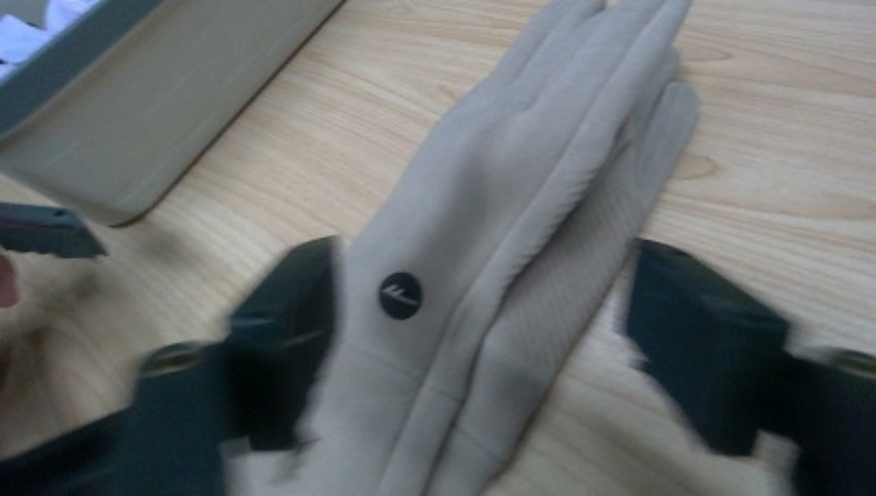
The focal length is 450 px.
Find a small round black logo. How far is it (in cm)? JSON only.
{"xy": [399, 296], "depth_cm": 14.5}
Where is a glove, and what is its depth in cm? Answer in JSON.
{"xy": [517, 236], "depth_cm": 15.6}
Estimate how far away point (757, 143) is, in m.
0.173
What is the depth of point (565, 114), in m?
0.158
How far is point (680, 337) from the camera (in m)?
0.078
